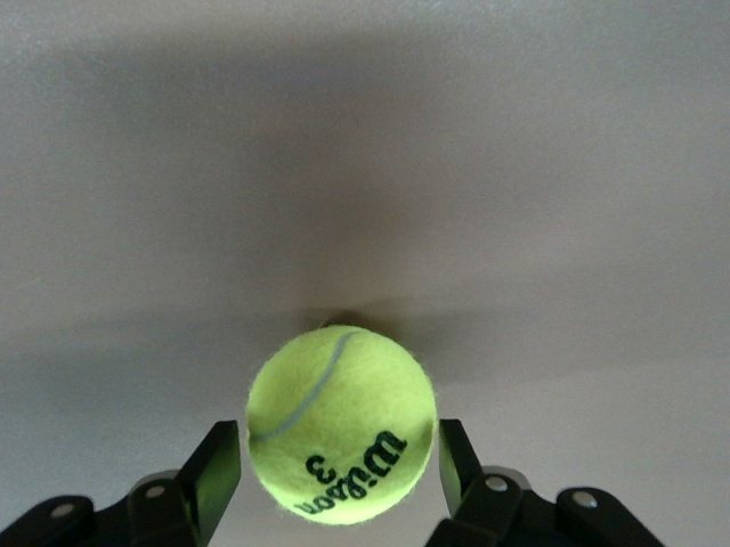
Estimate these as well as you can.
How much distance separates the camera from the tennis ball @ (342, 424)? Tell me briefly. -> Close to 5.1 inches.
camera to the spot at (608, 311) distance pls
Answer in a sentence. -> It's about 7.0 inches away.
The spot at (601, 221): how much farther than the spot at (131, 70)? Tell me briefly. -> Roughly 0.9 inches farther from the camera.
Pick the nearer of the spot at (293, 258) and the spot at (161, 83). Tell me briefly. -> Going with the spot at (161, 83).
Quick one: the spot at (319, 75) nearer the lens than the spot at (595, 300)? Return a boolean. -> true
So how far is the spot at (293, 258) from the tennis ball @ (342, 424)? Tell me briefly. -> Roughly 2.6 inches.
